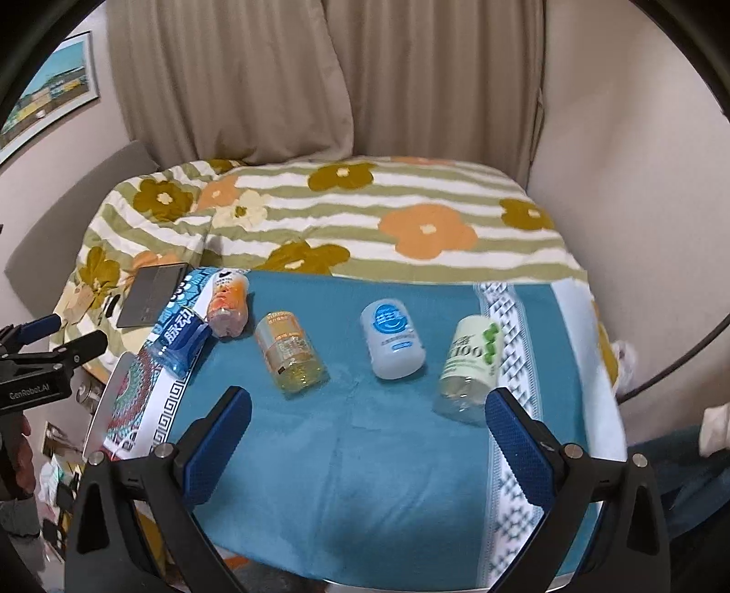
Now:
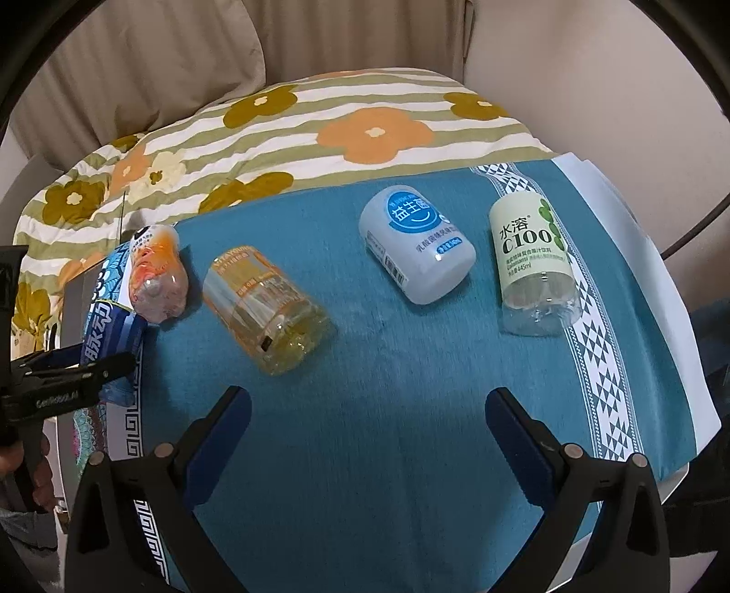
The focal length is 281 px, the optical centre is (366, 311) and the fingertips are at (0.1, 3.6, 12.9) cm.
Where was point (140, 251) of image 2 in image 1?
[221, 287]
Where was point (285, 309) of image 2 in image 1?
[297, 356]
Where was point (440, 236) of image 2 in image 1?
[398, 339]
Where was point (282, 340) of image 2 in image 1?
[291, 372]
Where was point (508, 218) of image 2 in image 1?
[461, 334]
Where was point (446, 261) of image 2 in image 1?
[396, 355]
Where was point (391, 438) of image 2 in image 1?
[330, 449]
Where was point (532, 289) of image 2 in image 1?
[455, 386]
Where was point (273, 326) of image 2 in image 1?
[287, 363]
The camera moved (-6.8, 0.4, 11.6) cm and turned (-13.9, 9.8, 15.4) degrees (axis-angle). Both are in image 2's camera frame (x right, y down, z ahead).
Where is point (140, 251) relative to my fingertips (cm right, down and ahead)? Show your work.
Same point in image 1: (221, 287)
Lens distortion: too large to triangulate
Depth by eye ~ 18.9 cm
Right of the camera ~ -20.6 cm
Down from the camera ~ -5.5 cm
From the fingertips = (right, down, depth) - fingertips = (-20.6, -5.5, 18.9) - (0.1, 3.6, 12.9) = (-20.7, -9.1, 6.0) cm
Between the fingers? no
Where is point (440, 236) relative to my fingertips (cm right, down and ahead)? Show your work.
Same point in image 1: (398, 339)
Lens distortion: small
Corrected for the turn = (398, 339) rotated by (13.9, -9.8, -15.4) degrees = (347, 268)
Disparity in x = 347 - 440 = -93 px
Pixels from centre = 347 - 366 = -19 px
Depth = (focal length * move right - pixels from centre * move ahead) / disparity = (281 * (-6.8) - (-19) * 11.6) / (-93) = (-1910.8 - (-220.4)) / (-93) = -1690.4 / (-93) = 18.2 cm
Right of the camera ~ 5.1 cm
Down from the camera ~ -5.1 cm
From the fingertips = (right, down, depth) - fingertips = (5.1, -5.1, 18.2) - (0.1, 3.6, 12.9) = (5.0, -8.7, 5.3) cm
Between the fingers? no
